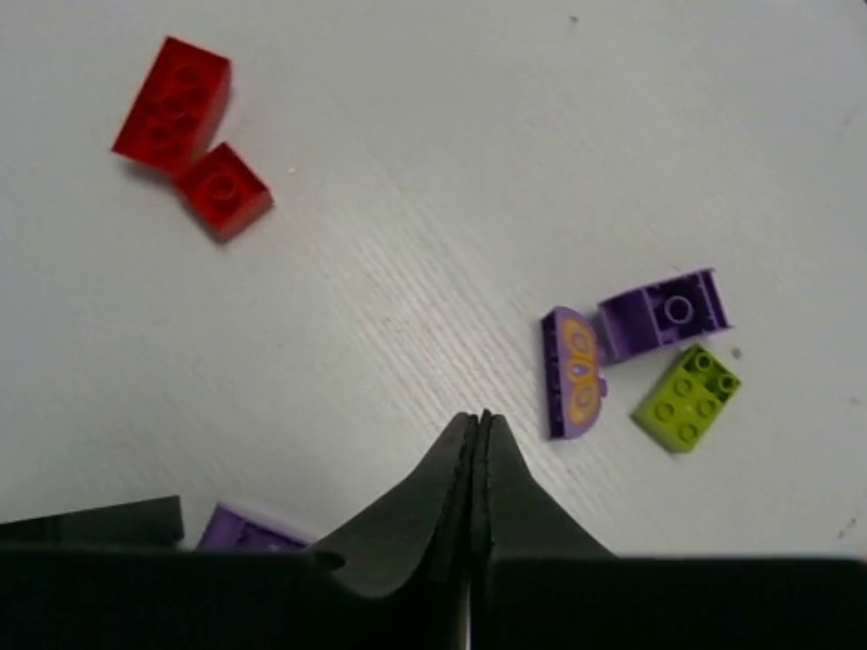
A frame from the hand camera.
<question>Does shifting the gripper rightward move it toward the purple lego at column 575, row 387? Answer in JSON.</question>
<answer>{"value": true}</answer>
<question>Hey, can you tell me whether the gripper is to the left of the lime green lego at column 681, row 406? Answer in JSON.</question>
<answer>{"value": true}</answer>
